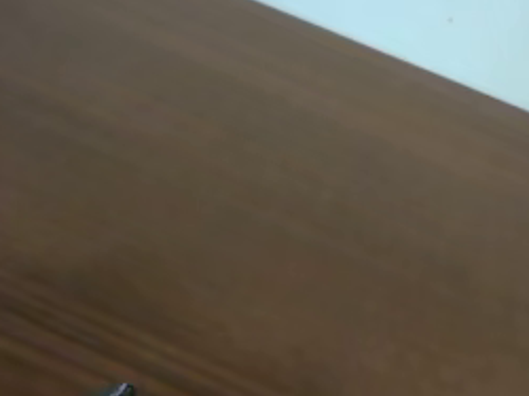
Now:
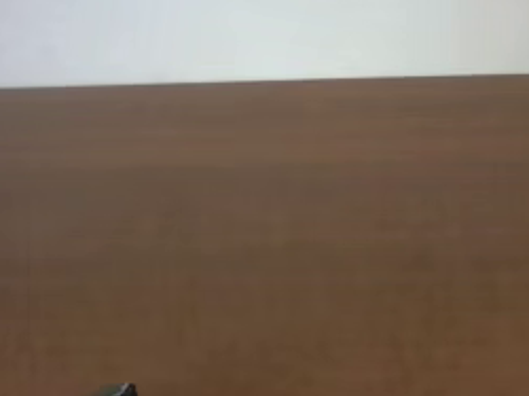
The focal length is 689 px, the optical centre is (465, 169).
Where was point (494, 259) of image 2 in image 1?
[519, 302]
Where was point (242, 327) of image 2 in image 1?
[270, 266]
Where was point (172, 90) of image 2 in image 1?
[265, 11]
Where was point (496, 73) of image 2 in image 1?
out of view
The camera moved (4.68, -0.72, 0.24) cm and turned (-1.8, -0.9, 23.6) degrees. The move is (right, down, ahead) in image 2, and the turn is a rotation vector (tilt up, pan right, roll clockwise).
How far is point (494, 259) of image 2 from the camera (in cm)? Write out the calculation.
Match in image 1: (519, 302)
Lens distortion: small
Corrected for the turn = (519, 302) rotated by (1.8, 0.9, -23.6) degrees = (574, 246)
Parallax in x = 574 - 494 = 80 px
Pixels from centre = 574 - 465 = 109 px
Depth = (focal length × move right - pixels from centre × move ahead) / parallax = (689 × 4.68 - 109 × 0.24) / 80 = (3224.52 - 26.16) / 80 = 3198.36 / 80 = 40.0 cm
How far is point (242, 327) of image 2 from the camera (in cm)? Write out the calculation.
Match in image 1: (270, 266)
Lens distortion: small
Corrected for the turn = (270, 266) rotated by (1.8, 0.9, -23.6) degrees = (333, 311)
Parallax in x = 333 - 242 = 91 px
Pixels from centre = 333 - 465 = -132 px
Depth = (focal length × move right - pixels from centre × move ahead) / parallax = (689 × 4.68 - (-132) × 0.24) / 91 = (3224.52 - (-31.68)) / 91 = 3256.2 / 91 = 35.8 cm
